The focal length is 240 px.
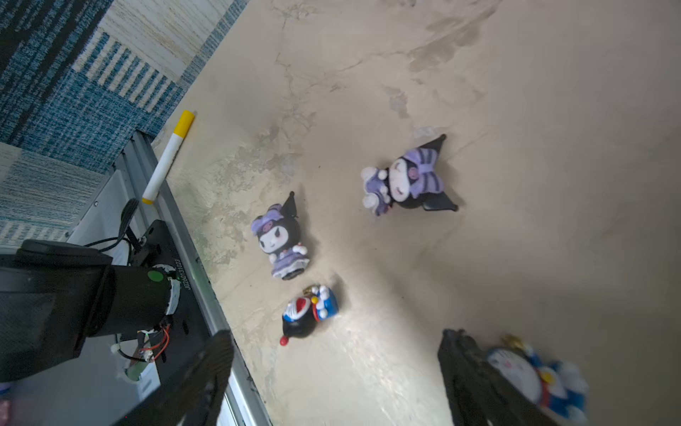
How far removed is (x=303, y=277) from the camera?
21.3cm

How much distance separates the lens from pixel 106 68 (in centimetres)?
37.0

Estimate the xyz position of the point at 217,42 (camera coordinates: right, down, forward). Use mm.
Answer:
(-215, -284, 435)

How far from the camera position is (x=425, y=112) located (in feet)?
0.648

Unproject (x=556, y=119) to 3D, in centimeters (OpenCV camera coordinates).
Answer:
(14.4, -5.6, 15.7)

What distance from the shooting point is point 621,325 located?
0.406 ft

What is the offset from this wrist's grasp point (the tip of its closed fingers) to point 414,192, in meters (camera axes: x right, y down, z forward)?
(0.051, -0.061, 0.060)

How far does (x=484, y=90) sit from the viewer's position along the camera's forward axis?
0.595 feet

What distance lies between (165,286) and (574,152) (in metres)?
0.368

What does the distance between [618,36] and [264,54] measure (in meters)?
0.331

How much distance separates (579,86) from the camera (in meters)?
0.155

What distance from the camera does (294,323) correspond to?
17.6 centimetres

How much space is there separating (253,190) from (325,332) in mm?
157

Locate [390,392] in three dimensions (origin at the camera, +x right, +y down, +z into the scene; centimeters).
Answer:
(3.7, 11.6, 16.3)

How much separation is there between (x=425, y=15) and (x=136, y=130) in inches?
19.76

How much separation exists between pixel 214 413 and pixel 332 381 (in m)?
0.121

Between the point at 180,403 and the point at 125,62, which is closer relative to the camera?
the point at 180,403

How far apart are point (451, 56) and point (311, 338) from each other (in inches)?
9.73

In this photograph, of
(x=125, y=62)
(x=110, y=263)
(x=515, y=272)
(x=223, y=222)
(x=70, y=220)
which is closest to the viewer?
(x=515, y=272)

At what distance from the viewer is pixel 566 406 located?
4.49 inches

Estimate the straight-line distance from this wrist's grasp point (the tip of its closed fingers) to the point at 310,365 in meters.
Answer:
0.119

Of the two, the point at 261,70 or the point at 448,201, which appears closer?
the point at 448,201

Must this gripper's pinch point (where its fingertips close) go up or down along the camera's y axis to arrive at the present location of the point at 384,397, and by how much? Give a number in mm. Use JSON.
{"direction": "down", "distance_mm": 69}

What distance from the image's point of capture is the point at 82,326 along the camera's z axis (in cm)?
19.1

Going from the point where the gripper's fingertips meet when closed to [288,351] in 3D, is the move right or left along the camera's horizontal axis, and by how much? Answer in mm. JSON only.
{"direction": "left", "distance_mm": 40}

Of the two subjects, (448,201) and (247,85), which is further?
(247,85)

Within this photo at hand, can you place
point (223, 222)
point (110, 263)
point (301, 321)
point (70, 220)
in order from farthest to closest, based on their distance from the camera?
point (70, 220) → point (223, 222) → point (110, 263) → point (301, 321)
